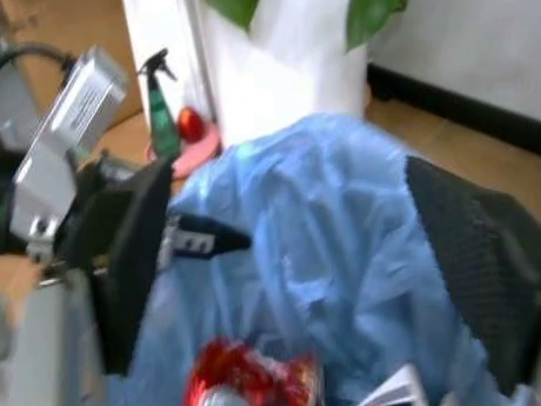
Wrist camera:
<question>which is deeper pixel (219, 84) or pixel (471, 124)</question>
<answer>pixel (471, 124)</answer>
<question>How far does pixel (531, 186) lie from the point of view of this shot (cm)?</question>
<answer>81.5 centimetres</answer>
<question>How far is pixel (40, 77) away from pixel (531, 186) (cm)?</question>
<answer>125.9 centimetres</answer>
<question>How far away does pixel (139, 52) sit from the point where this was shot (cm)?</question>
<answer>104.5 centimetres</answer>
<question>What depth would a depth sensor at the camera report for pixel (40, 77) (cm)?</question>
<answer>104.5 centimetres</answer>
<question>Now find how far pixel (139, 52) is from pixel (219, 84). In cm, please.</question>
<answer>39.5 centimetres</answer>
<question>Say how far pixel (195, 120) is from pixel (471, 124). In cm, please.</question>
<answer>72.0 centimetres</answer>
